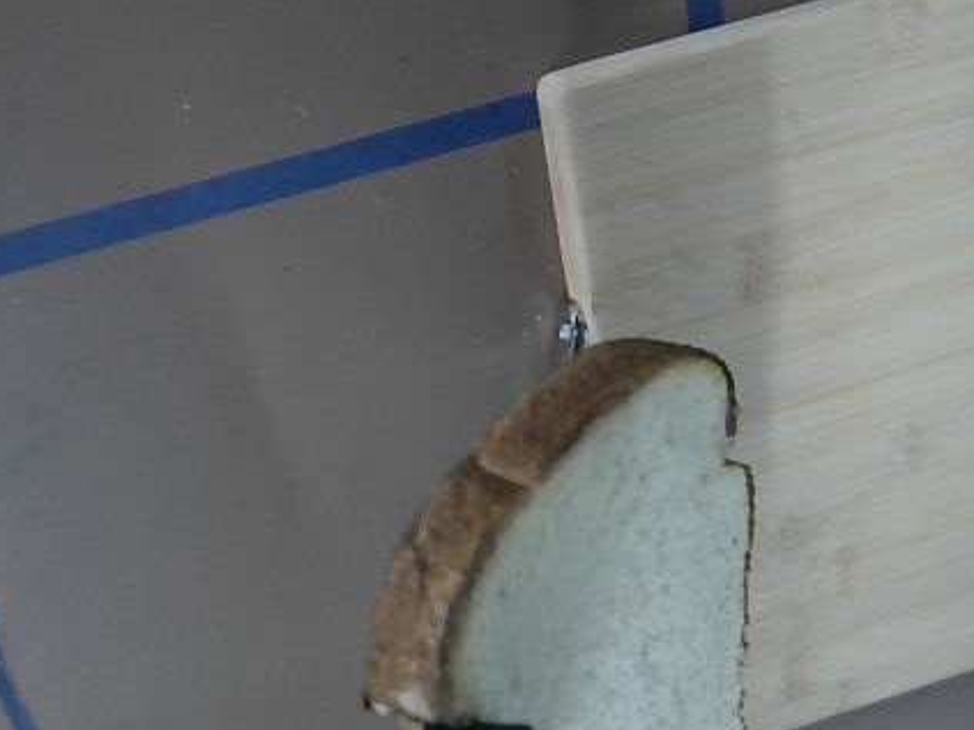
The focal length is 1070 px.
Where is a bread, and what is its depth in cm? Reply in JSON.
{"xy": [565, 597], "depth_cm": 16.0}
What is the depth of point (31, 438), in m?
0.29
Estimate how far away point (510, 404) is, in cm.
31.2
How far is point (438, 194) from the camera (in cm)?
28.3
